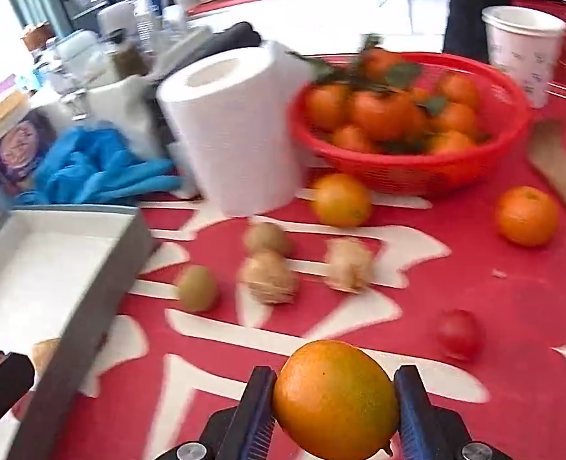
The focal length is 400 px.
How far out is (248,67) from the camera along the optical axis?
239mm

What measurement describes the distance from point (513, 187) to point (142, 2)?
38.5 cm

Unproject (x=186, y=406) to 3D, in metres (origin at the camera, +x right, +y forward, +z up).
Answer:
(-0.055, 0.196, -0.093)

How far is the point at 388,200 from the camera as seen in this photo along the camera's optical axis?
26.5 centimetres

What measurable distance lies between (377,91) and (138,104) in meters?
0.20

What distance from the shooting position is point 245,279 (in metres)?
0.22

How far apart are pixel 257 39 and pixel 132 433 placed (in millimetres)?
370

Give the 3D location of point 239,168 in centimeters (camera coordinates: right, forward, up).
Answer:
(-2.9, 26.4, 4.1)

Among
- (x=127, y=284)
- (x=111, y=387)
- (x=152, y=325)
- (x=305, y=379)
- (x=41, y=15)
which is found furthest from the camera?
(x=41, y=15)

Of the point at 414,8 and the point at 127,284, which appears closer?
the point at 127,284

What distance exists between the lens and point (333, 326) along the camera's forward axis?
0.684 feet

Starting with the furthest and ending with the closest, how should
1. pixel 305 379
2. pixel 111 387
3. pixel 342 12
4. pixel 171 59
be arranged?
pixel 342 12
pixel 171 59
pixel 111 387
pixel 305 379

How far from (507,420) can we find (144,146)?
1.108 ft

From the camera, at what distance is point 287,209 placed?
0.934 ft

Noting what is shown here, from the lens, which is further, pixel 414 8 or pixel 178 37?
pixel 414 8

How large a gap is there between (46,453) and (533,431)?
27.2cm

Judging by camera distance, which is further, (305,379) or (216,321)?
(216,321)

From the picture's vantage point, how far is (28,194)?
0.36 m

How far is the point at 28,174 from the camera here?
36.5cm

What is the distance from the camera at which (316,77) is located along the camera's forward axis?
0.27 metres

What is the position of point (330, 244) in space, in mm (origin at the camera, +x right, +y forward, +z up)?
(30, 251, -9)

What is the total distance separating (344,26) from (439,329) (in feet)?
5.37

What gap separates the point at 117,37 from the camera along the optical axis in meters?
0.28
